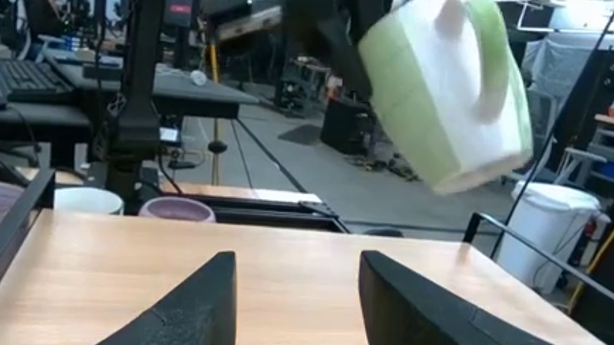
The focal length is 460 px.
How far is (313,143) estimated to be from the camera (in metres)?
4.301

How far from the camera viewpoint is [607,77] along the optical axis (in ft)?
11.029

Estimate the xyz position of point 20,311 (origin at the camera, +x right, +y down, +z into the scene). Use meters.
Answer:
(-0.156, 0.076, 0.232)

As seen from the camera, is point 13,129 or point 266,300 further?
point 13,129

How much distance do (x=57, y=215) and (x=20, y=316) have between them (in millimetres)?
127

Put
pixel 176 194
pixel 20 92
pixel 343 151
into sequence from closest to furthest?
pixel 176 194, pixel 20 92, pixel 343 151

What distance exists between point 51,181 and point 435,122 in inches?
10.72

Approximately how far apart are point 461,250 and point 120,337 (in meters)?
0.449

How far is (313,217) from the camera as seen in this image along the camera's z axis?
79.8cm

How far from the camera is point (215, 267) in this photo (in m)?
0.093

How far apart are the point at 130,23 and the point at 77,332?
49.2 centimetres

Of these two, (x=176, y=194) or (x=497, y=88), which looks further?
(x=176, y=194)

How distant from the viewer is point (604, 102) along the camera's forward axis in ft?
11.083

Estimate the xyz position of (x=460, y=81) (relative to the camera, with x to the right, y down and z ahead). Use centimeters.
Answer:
(9.0, -5.4, 28.4)

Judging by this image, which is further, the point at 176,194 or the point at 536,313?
the point at 176,194

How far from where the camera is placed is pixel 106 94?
949 mm

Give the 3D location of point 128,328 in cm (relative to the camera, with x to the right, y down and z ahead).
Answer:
(-2.6, 2.3, 6.4)

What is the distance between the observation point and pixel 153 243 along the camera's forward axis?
0.340 metres

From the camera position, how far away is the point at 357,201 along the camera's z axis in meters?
3.098

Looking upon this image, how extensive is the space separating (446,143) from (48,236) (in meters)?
0.277

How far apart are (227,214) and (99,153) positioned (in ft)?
0.729

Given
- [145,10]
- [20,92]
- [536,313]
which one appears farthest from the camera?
[20,92]

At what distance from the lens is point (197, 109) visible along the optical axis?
1.099 metres
